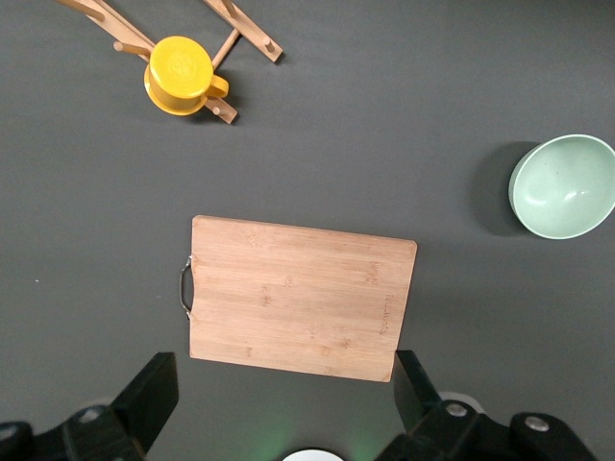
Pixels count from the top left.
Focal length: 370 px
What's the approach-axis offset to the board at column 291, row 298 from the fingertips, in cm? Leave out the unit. 40.3
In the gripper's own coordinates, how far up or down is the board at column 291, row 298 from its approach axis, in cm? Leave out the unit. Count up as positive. -7.1
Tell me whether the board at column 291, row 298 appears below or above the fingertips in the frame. above
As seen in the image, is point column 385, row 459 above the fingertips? no
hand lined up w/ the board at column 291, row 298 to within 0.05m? no
